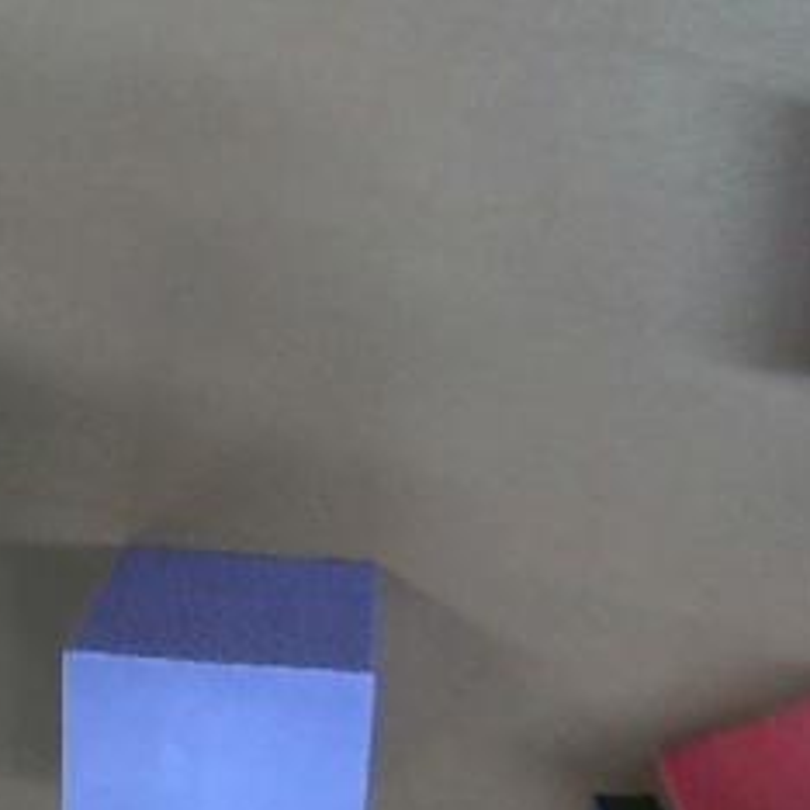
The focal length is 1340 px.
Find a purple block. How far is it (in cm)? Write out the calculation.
Position in the image: (219, 739)
Opposite edges: (59, 738), (370, 758)
Apparent size = sqrt((370 - 59)^2 + (758 - 738)^2) = 312 px
Physical size ≈ 5.9 cm
Depth = focal length * physical size / apparent size = 1340 * 5.9 / 312 = 25.3 cm
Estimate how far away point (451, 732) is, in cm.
31.4
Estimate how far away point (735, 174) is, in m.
0.28
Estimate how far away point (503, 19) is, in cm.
28.3
